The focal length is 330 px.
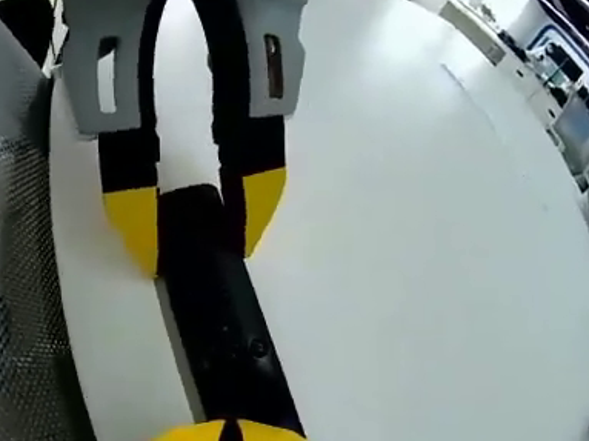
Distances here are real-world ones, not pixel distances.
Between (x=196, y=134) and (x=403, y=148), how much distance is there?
179 millimetres

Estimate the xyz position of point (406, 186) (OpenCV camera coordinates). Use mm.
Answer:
(90, -29, 247)

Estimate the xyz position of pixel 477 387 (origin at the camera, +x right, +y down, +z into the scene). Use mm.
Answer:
(137, 108, 182)

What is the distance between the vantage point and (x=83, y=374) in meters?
0.103

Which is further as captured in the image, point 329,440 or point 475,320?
point 475,320

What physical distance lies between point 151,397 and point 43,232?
0.373 ft

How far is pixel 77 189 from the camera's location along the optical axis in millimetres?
145

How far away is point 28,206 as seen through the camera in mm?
138

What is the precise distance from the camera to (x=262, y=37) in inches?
4.37

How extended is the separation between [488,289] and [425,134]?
16.2cm

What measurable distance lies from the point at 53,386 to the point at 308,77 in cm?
29.9

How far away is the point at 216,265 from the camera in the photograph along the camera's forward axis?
5.60 inches

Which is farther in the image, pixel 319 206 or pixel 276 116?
pixel 319 206

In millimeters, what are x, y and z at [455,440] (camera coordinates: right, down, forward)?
(114, 132, 156)

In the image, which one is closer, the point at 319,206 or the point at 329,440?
the point at 329,440

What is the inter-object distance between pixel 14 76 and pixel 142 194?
16.2 centimetres

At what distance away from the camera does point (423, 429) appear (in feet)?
0.498

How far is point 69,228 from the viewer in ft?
0.436

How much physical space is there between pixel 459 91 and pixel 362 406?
499mm

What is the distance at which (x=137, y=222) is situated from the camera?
0.114 metres

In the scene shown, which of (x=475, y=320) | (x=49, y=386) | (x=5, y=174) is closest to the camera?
(x=49, y=386)

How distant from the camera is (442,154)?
0.995ft

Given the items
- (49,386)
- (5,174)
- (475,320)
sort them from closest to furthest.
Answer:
(49,386), (5,174), (475,320)
